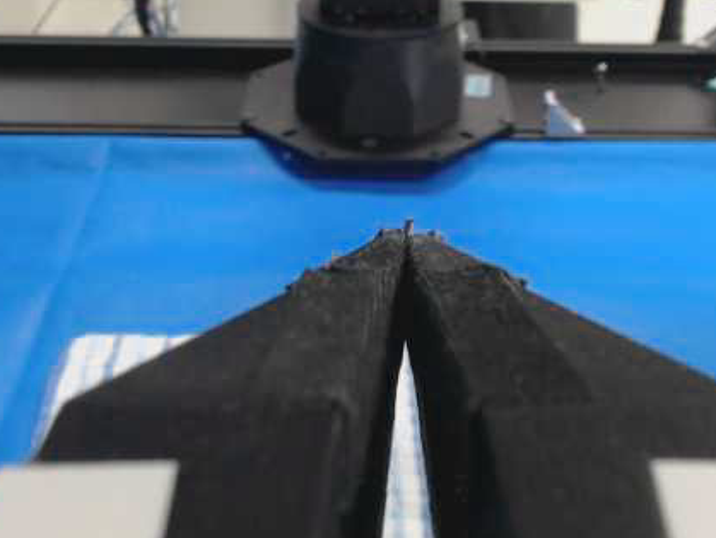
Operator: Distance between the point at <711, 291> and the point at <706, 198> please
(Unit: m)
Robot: Estimated: 0.117 m.
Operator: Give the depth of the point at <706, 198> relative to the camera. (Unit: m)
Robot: The point at <706, 198> sits about 0.779 m away.
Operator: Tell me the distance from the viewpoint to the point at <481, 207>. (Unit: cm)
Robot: Looks like 77.1 cm.
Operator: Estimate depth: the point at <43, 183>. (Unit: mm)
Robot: It's roughly 791 mm from the lens.
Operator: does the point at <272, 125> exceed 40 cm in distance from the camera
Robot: Yes.
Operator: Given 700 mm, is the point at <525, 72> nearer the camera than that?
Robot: No.
